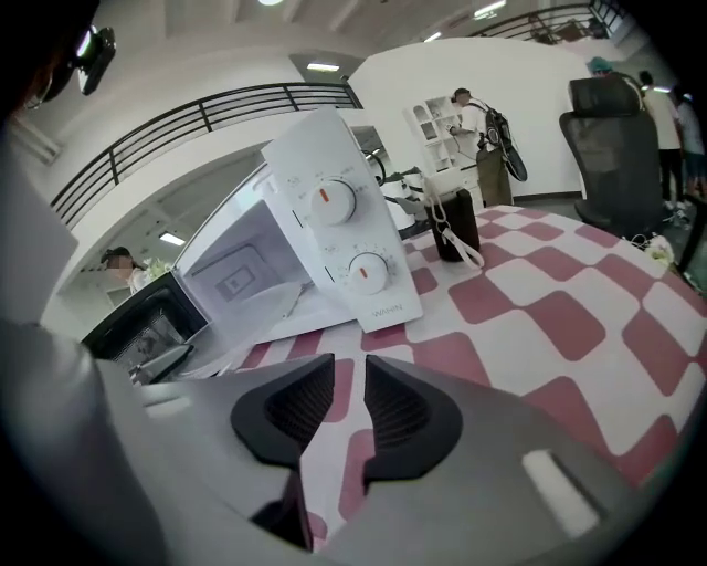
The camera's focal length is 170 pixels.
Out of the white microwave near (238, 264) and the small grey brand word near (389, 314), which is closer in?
The small grey brand word.
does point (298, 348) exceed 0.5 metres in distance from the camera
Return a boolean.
False
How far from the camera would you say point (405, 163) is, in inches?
Roughly 104.3 inches.
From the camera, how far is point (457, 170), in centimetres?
Roughly 21.0 centimetres.
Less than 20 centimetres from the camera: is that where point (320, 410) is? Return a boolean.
True
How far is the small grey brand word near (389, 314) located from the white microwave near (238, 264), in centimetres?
Roughly 43.3 centimetres.
